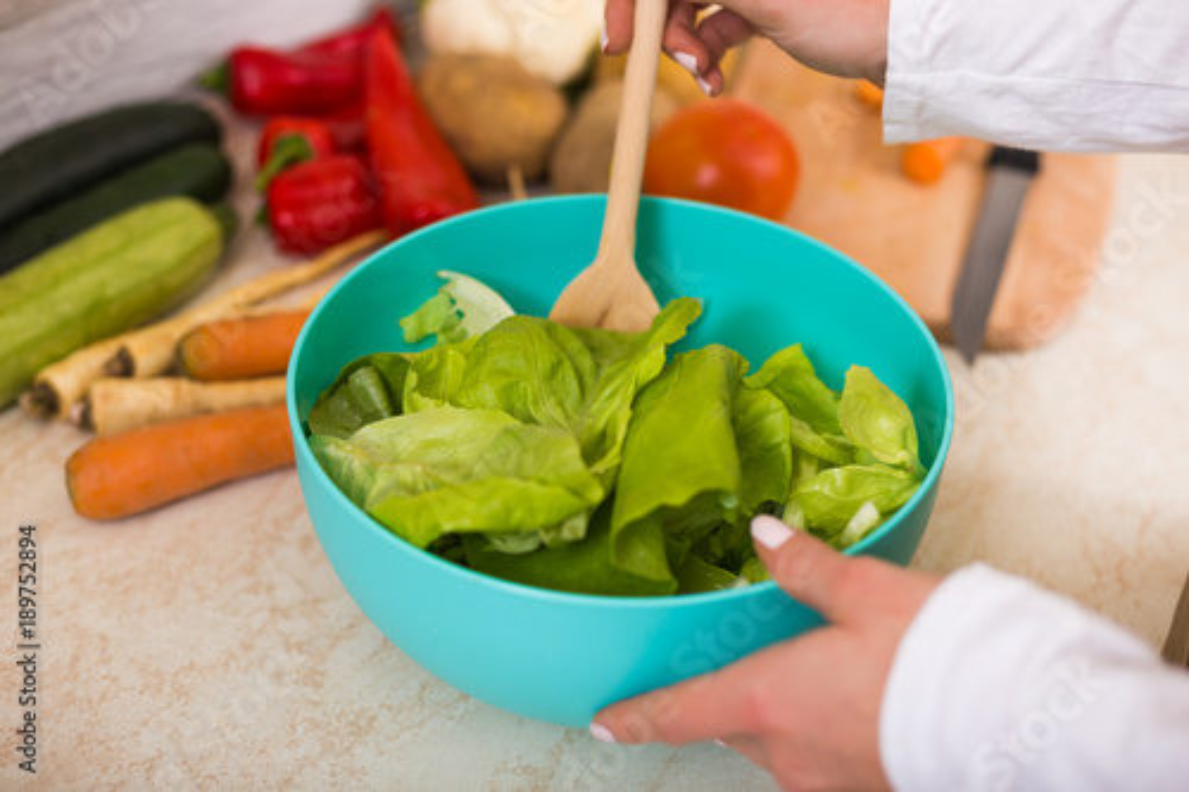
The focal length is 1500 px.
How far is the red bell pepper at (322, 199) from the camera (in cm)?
71.6
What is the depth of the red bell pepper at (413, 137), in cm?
74.1
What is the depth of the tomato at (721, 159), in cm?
69.5
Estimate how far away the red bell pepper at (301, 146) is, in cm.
74.7
